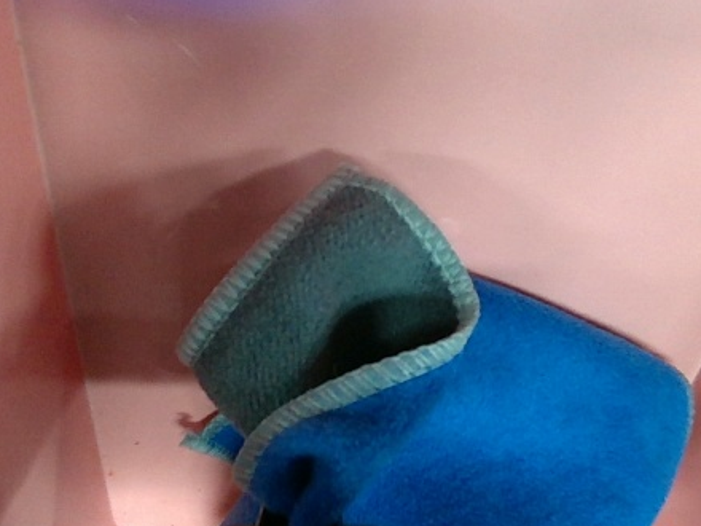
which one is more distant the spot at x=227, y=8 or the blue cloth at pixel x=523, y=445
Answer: The farther one is the blue cloth at pixel x=523, y=445.
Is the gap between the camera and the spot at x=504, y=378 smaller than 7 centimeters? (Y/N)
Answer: N.
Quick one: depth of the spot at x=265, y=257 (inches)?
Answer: About 5.6 inches.
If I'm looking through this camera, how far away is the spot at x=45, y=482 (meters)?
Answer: 0.177 meters.
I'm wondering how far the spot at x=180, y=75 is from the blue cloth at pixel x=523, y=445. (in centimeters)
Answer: I'd say 13.0 centimeters.
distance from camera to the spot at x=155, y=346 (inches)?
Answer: The spot at x=155, y=346 sits about 7.7 inches away.
